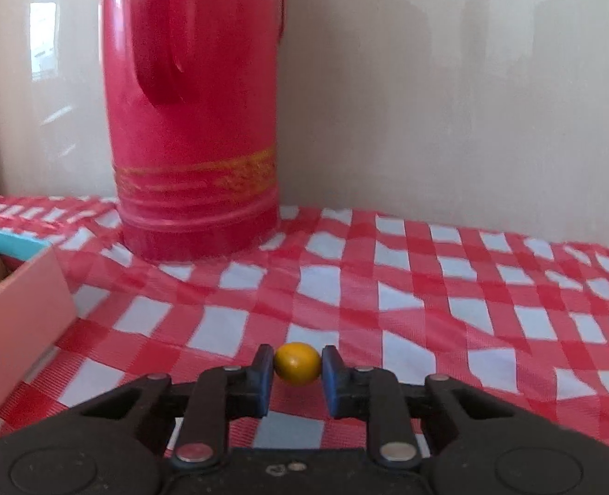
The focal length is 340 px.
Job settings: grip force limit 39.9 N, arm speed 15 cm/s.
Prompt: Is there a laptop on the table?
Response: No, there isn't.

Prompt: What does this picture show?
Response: A black gripper has a small yellow-orange ball-shaped item between its fingertips, above a red and white checked cloth with a tall pink-red container and part of a pink box on it.

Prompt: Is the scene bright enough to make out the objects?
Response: Yes, the scene is lit well enough to see the objects clearly.

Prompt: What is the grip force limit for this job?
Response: The grip force limit is 39.9 N.

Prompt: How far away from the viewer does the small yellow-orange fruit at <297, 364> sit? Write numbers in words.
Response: Thirteen centimetres

